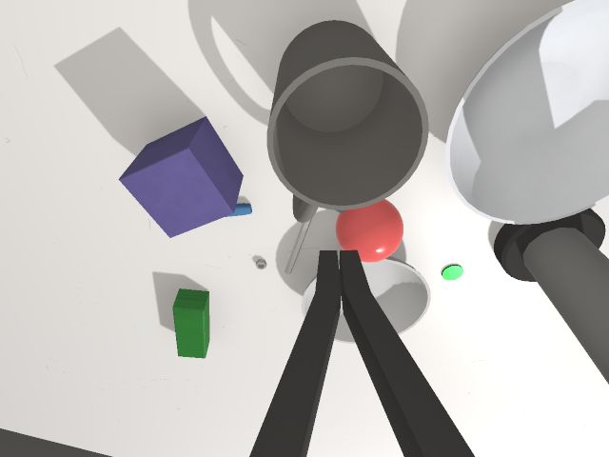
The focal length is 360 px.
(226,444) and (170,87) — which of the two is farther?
(226,444)

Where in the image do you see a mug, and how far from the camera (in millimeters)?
(343, 121), 269 millimeters

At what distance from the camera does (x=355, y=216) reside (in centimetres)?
27.9

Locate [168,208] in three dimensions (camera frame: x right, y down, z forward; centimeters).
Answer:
(-9.7, -1.4, 25.4)

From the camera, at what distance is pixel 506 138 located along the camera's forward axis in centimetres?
27.9

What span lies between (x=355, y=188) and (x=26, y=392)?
59.3 cm

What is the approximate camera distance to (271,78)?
0.254m

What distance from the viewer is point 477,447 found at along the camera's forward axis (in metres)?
0.651

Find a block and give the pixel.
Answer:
[185,178]

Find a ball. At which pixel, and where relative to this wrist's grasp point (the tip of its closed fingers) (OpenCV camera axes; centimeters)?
[370,230], offset (3.9, -1.0, 14.2)

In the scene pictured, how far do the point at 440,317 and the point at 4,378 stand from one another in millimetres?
589

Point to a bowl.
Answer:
(537, 121)

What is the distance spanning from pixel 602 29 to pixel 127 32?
30.4 cm

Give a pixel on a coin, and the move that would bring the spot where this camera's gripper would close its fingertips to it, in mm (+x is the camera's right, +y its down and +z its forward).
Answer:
(452, 272), offset (142, 34, 240)

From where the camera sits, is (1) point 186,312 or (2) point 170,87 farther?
(1) point 186,312

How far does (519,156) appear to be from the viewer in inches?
11.34

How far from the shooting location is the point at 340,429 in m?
0.600

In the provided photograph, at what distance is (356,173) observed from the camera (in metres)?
0.219

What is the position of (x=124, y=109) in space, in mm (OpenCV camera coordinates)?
(-135, -89, 266)

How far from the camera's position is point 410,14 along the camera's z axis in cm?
23.0

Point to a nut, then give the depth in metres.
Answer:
(261,266), 0.363 metres

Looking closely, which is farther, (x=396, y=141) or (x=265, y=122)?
(x=265, y=122)

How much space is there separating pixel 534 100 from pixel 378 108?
4.59 inches
